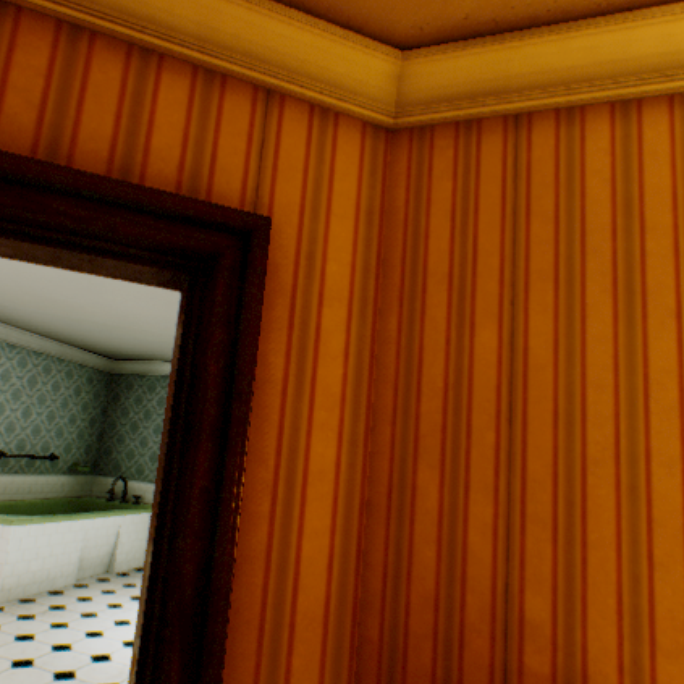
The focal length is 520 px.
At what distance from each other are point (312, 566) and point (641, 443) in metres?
1.01

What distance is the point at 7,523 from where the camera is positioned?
5.10 meters

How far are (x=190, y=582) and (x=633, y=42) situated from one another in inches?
81.7

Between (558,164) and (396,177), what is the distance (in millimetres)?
524

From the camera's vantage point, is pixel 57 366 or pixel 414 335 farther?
pixel 57 366

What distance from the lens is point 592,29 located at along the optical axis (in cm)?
176

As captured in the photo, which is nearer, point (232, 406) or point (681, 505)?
point (232, 406)

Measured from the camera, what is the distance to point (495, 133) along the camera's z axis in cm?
189

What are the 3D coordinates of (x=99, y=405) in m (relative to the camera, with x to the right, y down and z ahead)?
(-4.19, 1.10, 8.45)

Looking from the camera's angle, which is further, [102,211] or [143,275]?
[143,275]

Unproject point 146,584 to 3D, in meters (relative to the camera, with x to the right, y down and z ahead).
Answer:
(-0.54, 0.67, 1.34)

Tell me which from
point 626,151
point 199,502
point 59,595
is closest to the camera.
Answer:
point 199,502

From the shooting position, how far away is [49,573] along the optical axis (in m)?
5.56

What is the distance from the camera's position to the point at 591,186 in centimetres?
176

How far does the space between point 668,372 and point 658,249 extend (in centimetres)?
37

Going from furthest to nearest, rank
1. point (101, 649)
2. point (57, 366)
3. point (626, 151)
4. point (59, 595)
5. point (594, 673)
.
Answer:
point (57, 366) > point (59, 595) > point (101, 649) > point (626, 151) > point (594, 673)

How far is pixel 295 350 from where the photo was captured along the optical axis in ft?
5.45

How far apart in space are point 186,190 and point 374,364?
83 cm

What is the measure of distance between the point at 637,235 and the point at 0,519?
6148 millimetres

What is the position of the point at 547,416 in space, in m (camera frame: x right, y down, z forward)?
(0.61, 0.23, 1.62)

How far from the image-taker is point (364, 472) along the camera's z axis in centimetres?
169

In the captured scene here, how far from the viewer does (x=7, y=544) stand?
16.5 ft

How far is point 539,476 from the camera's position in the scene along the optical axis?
1579 mm
